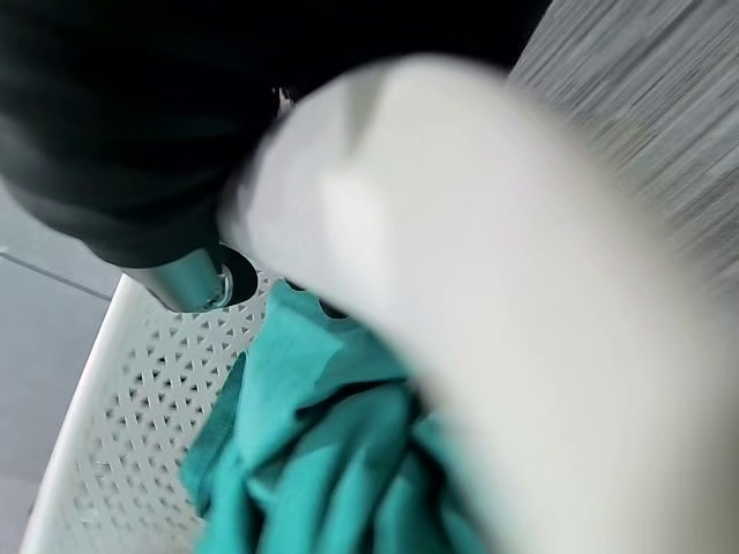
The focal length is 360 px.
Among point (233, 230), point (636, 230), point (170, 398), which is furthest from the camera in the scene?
point (170, 398)

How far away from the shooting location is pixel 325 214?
6.2cm

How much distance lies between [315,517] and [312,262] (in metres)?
0.052

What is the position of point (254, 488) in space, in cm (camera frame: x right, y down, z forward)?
(-2.3, 4.6, 8.6)

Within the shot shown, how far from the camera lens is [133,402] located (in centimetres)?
18.3

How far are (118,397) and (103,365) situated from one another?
1.8 centimetres

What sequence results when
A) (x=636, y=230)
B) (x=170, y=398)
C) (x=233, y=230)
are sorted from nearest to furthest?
1. (x=636, y=230)
2. (x=233, y=230)
3. (x=170, y=398)

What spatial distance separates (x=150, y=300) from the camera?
17.3cm

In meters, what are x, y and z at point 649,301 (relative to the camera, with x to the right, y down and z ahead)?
(0.043, 0.001, 0.052)

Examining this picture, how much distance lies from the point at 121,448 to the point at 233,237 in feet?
0.568

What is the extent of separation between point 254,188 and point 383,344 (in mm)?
42

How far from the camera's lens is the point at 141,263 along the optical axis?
0.072 m

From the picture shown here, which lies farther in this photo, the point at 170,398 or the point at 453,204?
the point at 170,398

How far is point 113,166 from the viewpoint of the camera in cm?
5.2

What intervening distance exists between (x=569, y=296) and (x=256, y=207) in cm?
5.3

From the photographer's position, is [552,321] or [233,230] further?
[233,230]

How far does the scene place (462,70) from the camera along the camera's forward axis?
55 millimetres

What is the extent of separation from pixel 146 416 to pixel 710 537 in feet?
0.689

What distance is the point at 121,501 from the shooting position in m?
0.205

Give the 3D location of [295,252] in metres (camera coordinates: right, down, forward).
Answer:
(-0.011, -0.008, 0.069)

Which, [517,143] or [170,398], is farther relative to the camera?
[170,398]

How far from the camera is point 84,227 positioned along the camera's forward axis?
2.38 inches

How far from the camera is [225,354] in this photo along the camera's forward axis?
199 mm
